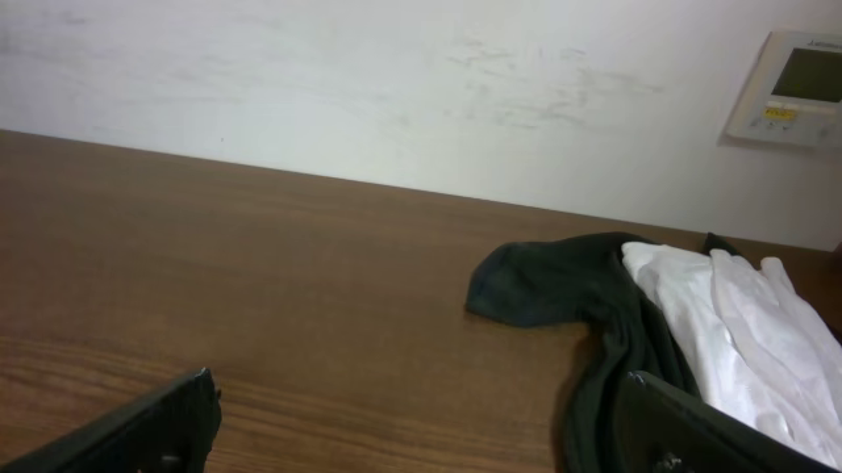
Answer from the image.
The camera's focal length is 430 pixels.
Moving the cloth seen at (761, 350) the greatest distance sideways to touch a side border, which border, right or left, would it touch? left
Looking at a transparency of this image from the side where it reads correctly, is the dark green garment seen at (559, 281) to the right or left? right
